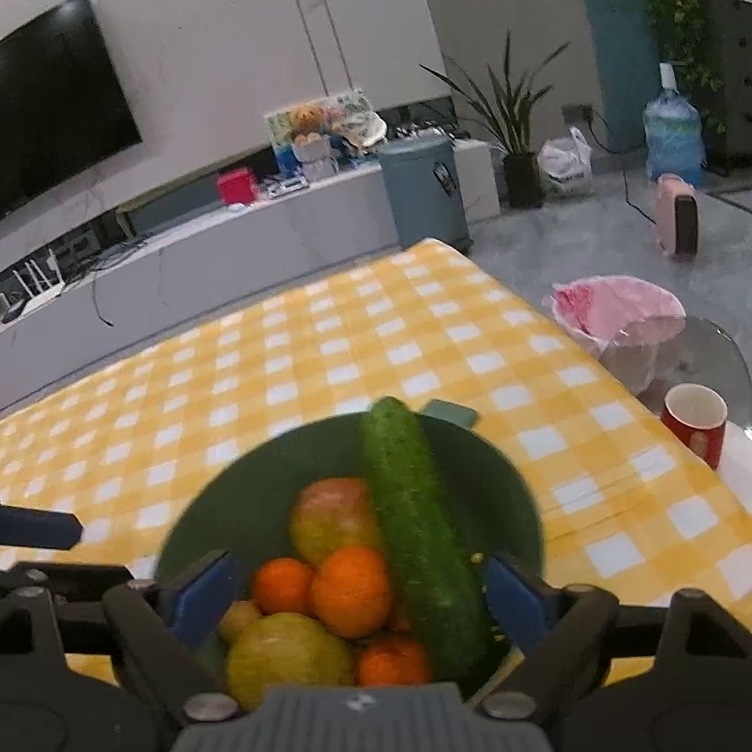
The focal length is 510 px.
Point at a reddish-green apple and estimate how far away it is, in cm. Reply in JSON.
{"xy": [332, 517], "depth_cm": 27.7}
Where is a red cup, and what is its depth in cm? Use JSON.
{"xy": [695, 416], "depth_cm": 51.7}
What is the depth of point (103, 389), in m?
0.63
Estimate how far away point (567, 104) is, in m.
1.81
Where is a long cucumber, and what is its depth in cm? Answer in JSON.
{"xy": [417, 525], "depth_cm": 22.8}
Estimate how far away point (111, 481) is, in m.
0.46
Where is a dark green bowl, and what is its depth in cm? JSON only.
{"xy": [260, 484], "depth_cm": 30.6}
